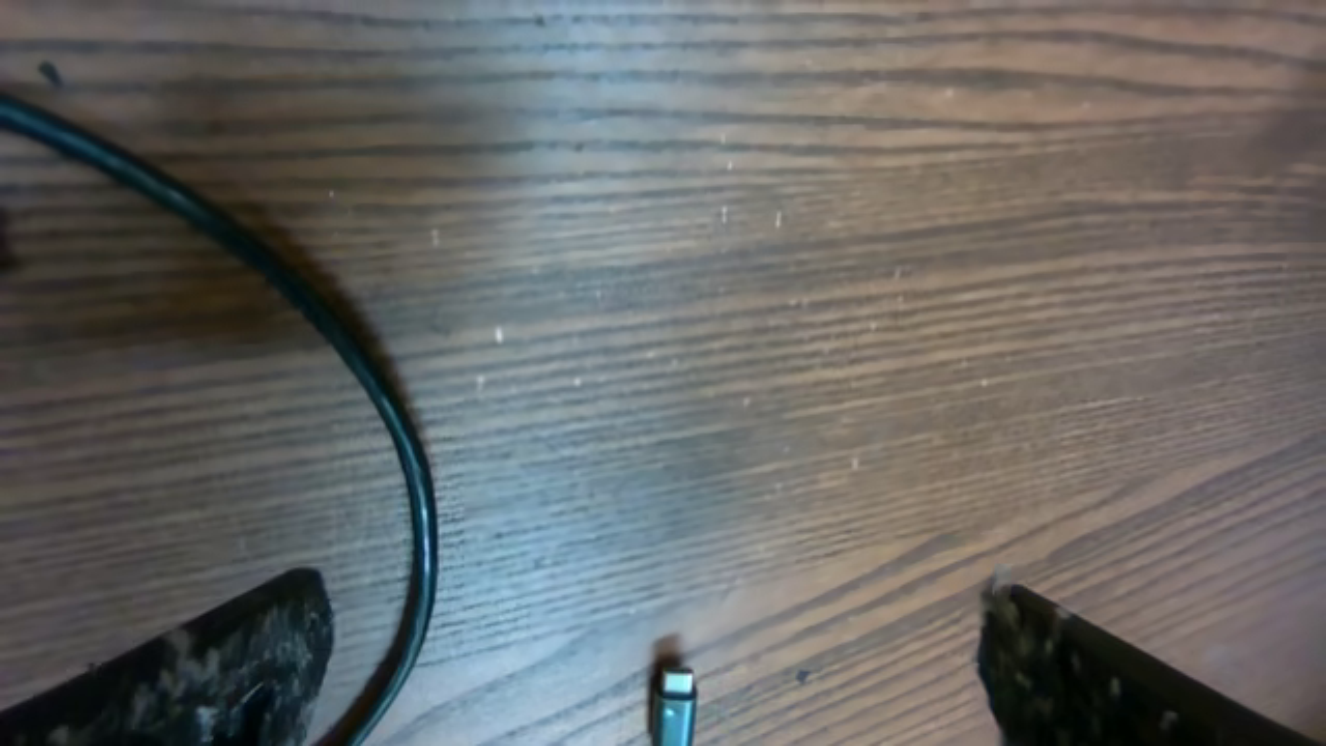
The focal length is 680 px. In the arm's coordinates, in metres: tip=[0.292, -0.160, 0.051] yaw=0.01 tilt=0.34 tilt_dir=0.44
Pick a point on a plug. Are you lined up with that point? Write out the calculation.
Plug: at (674, 703)
Where the gripper would land: (576, 445)
Error right in the image ≈ 0.023 m
Error up in the image ≈ -0.075 m
Image right, in the arm's axes = (cos(yaw), sin(yaw)) = (cos(0.01), sin(0.01)) = (1.000, 0.010)
Image up, in the arm's axes = (-sin(yaw), cos(yaw)) = (-0.010, 1.000)
Move = error right × image right + error up × image up = 0.023 × (1.000, 0.010) + (-0.075) × (-0.010, 1.000) = (0.024, -0.075) m
New position = tip + move = (0.292, -0.160) + (0.024, -0.075) = (0.316, -0.235) m
Length of the move = √(0.024² + (-0.075)²) = 0.079 m
Lined up (within 0.02 m)? 0.079 ≥ 0.02, so no
